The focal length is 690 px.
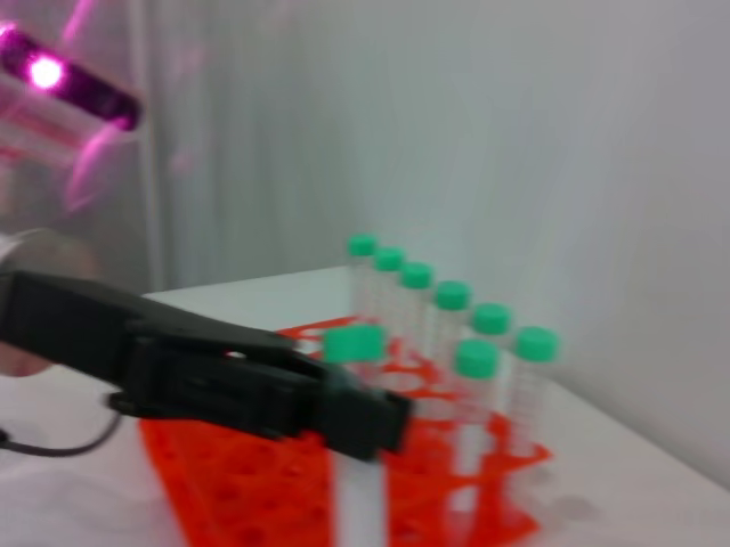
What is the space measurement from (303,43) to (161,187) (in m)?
0.774

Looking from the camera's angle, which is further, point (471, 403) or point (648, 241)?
point (648, 241)

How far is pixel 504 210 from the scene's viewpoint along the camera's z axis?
60.4 cm

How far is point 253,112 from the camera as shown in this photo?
3.516 feet

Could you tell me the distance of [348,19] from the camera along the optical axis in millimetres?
788

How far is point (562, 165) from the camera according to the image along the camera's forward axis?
0.539m

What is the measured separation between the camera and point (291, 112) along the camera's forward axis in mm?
954

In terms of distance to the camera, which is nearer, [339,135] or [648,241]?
[648,241]

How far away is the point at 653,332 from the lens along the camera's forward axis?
0.491 meters

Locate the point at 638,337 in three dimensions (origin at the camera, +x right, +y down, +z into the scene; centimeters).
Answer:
(19.2, 4.5, 50.3)

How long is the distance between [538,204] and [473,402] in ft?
0.883

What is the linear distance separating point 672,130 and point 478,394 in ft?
0.780

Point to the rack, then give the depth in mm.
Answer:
(218, 491), 362 mm

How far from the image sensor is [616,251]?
506mm

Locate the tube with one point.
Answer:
[356,345]

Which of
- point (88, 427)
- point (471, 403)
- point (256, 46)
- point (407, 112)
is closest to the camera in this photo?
point (471, 403)

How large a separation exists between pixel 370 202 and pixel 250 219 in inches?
15.69

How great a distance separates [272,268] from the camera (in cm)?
109.7

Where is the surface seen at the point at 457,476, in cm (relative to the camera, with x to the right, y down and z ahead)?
(4.4, 10.5, 35.9)
